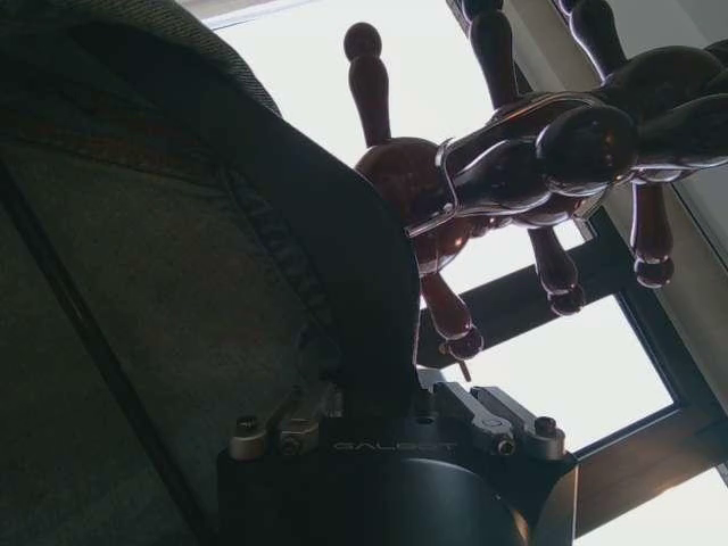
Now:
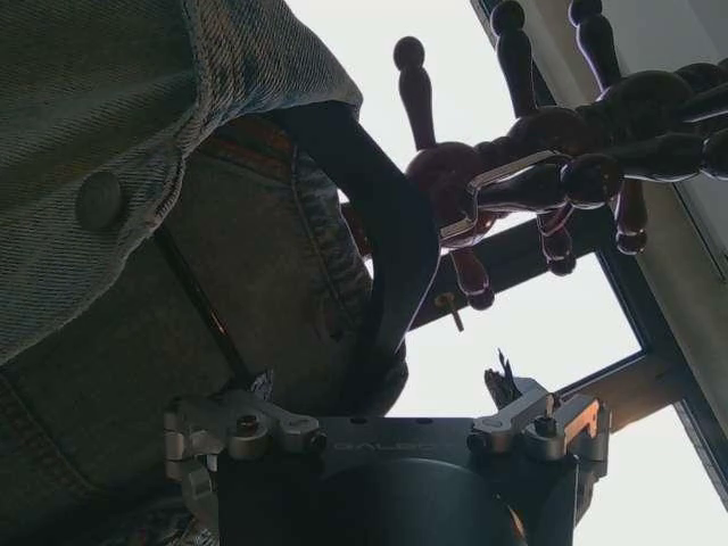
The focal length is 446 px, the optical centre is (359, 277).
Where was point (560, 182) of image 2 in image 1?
[538, 157]
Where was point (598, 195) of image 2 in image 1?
[595, 172]
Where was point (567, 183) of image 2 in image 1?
[549, 157]
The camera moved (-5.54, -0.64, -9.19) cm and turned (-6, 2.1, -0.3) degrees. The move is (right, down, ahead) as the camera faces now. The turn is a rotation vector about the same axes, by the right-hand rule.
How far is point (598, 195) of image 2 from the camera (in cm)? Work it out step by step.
Same point in image 1: (595, 172)
Lens distortion: small
With the camera's turn undone = (595, 172) rotated by (6, -2.1, 0.3) degrees = (582, 125)
Shift in y = 125 - 195 = -70 px
Pixels from centre = 125 - 277 = -152 px
Depth = (focal length * move down - pixels from centre * move ahead) / shift = (446 * (-0.64) - (-152) * (-9.19)) / (-70) = (-285.44 - 1396.88) / (-70) = -1682.32 / (-70) = 24.0 cm
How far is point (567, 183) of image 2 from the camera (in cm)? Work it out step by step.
Same point in image 1: (549, 157)
Lens distortion: small
With the camera's turn undone = (549, 157) rotated by (6, -2.1, 0.3) degrees = (537, 109)
Shift in y = 109 - 183 = -74 px
Pixels from centre = 109 - 277 = -168 px
Depth = (focal length * move down - pixels from centre * move ahead) / shift = (446 * (-0.64) - (-168) * (-9.19)) / (-74) = (-285.44 - 1543.92) / (-74) = -1829.36 / (-74) = 24.7 cm
